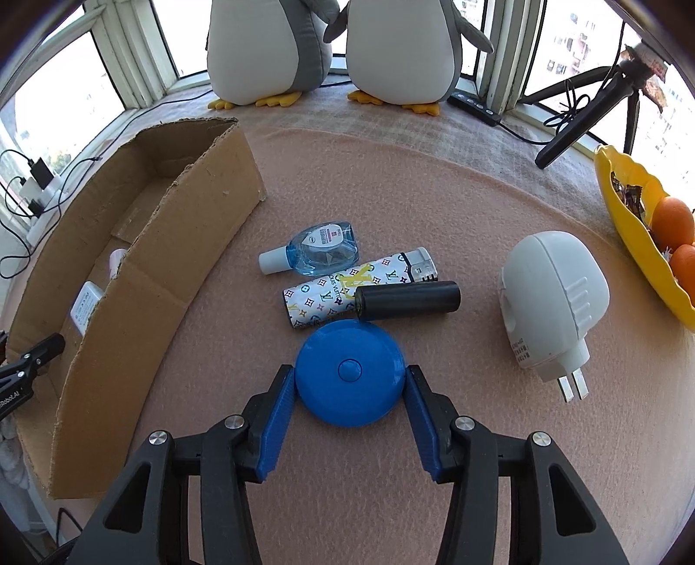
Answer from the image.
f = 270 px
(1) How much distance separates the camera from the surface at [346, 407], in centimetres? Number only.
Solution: 10.8
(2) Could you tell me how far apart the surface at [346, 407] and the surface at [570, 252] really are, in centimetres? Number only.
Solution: 12.3
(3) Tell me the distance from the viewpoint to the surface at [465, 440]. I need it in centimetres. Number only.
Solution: 7.0
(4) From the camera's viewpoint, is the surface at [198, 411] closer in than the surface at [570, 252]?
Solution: no
